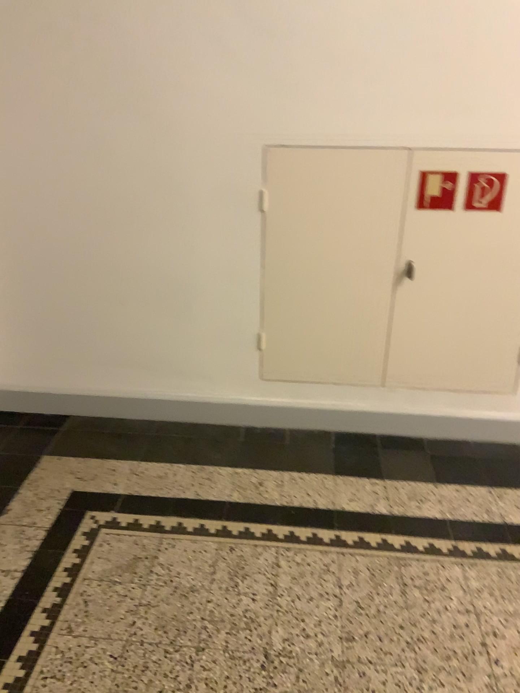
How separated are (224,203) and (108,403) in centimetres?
110

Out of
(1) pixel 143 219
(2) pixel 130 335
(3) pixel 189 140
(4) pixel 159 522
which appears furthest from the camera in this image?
(2) pixel 130 335

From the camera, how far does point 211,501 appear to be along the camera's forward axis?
218 centimetres

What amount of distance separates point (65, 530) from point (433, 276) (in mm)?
1661

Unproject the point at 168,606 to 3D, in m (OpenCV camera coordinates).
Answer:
(-0.27, 0.80, 1.73)

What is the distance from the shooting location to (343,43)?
6.59ft

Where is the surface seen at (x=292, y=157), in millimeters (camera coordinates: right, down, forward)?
(126, -685, 2178)

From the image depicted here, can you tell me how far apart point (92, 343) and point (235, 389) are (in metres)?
0.68

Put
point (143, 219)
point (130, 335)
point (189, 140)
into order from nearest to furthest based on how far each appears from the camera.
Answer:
point (189, 140) < point (143, 219) < point (130, 335)

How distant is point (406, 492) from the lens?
225cm

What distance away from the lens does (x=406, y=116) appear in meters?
2.07

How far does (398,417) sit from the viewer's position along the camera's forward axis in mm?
2535

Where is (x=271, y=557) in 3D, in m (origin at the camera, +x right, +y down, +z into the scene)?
(0.04, 0.73, 1.93)

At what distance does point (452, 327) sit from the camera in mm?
2354

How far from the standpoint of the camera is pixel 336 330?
2434mm

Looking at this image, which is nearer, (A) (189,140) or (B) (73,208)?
(A) (189,140)

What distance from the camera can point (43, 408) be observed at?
2727 mm

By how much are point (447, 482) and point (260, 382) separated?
34.6 inches

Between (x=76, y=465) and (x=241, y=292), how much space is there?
0.98m

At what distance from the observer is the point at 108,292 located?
251cm

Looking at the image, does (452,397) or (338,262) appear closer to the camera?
(338,262)

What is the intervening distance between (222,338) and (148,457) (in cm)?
59

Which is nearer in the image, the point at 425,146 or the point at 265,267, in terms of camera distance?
the point at 425,146
